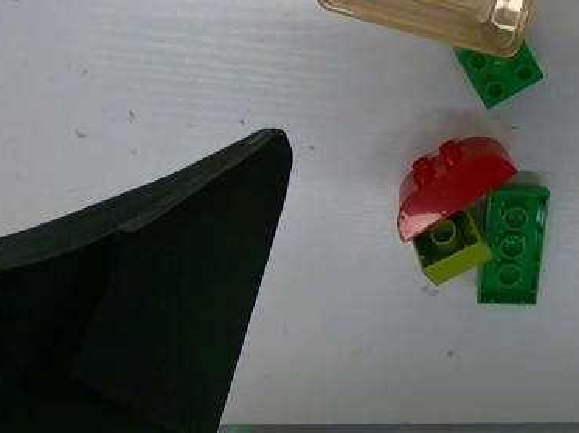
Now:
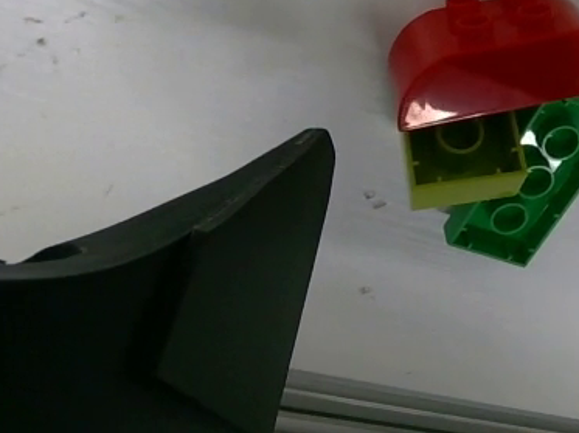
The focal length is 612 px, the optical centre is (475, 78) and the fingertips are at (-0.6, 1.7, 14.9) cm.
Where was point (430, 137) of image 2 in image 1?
[427, 240]
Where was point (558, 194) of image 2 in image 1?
[533, 250]
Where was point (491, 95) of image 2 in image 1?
[442, 206]
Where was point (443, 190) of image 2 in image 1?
[438, 267]
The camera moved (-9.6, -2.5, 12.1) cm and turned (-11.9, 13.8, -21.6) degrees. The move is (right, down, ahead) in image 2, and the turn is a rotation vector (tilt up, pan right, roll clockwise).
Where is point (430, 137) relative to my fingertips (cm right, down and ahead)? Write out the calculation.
Same point in image 1: (427, 240)
Lens distortion: small
Without the rotation = (427, 240) rotated by (11.9, -13.8, 21.6) degrees = (244, 59)
Shift in x = 244 - 430 = -186 px
Pixels from centre = 244 - 475 = -231 px
Depth = (focal length * move right - pixels from centre * move ahead) / shift = (612 * (-9.6) - (-231) * 12.1) / (-186) = (-5875.2 - (-2795.1)) / (-186) = -3080.1 / (-186) = 16.6 cm
Right of the camera = (x - centre x) * depth / focal length = (430 - 475) * 16.6 / 612 = -1.2 cm
Down from the camera = (y - centre y) * depth / focal length = (137 - 78) * 16.6 / 612 = 1.6 cm
From the fingertips = (right, down, depth) - fingertips = (-1.2, 1.6, 16.6) - (-0.6, 1.7, 14.9) = (-0.6, -0.1, 1.7) cm
Between the fingers? maybe
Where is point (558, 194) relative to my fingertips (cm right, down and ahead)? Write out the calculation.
Same point in image 1: (533, 250)
Lens distortion: small
Without the rotation = (533, 250) rotated by (11.9, -13.8, 21.6) degrees = (345, 104)
Shift in x = 345 - 558 = -213 px
Pixels from centre = 345 - 475 = -130 px
Depth = (focal length * move right - pixels from centre * move ahead) / shift = (612 * (-9.6) - (-130) * 12.1) / (-213) = (-5875.2 - (-1573)) / (-213) = -4302.2 / (-213) = 20.2 cm
Right of the camera = (x - centre x) * depth / focal length = (558 - 475) * 20.2 / 612 = 2.7 cm
Down from the camera = (y - centre y) * depth / focal length = (194 - 78) * 20.2 / 612 = 3.8 cm
From the fingertips = (right, down, depth) - fingertips = (2.7, 3.8, 20.2) - (-0.6, 1.7, 14.9) = (3.3, 2.1, 5.3) cm
Between the fingers? no
